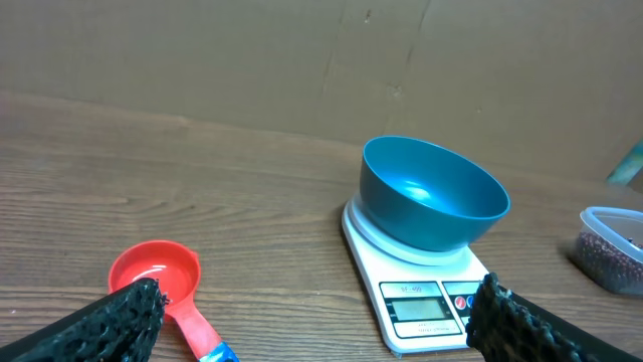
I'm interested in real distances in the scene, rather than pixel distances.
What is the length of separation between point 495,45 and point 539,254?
392 millimetres

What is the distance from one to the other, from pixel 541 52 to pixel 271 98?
536mm

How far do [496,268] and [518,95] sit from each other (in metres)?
0.436

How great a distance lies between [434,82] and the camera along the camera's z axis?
2.065 ft

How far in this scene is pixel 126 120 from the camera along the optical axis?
1.656 feet

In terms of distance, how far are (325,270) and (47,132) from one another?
408mm

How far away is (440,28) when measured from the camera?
0.579 m

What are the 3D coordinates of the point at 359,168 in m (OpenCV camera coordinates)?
(0.062, -0.023, 0.561)

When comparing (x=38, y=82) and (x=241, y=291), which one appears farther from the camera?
(x=38, y=82)

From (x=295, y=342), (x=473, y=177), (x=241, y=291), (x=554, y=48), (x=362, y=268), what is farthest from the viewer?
(x=554, y=48)

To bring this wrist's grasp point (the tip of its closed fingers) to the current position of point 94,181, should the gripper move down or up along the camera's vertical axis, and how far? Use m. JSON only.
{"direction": "up", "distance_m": 0.034}

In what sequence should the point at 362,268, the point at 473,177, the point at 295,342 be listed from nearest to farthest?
the point at 295,342
the point at 362,268
the point at 473,177

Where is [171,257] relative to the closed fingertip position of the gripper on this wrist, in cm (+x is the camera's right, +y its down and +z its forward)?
(-12.5, 3.0, 17.5)

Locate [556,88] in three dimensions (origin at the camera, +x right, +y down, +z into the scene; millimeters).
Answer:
(496, -197, 687)

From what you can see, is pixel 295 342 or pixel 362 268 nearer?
pixel 295 342

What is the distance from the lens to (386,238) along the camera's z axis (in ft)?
1.136

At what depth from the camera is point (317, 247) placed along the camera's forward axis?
365 millimetres

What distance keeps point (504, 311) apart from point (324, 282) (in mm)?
258

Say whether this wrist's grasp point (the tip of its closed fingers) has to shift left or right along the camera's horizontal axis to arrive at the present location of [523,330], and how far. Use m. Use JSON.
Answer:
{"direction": "right", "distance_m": 0.047}

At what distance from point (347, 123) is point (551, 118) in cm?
47.1

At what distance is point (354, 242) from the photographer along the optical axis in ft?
1.164

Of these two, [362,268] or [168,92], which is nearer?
[362,268]

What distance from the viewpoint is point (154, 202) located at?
1.187 ft

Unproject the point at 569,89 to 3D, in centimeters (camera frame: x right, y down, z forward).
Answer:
(52.9, -19.7, 69.5)

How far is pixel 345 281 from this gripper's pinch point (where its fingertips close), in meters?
0.247

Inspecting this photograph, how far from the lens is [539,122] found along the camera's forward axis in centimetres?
72.3

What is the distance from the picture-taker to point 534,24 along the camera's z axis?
1.990ft
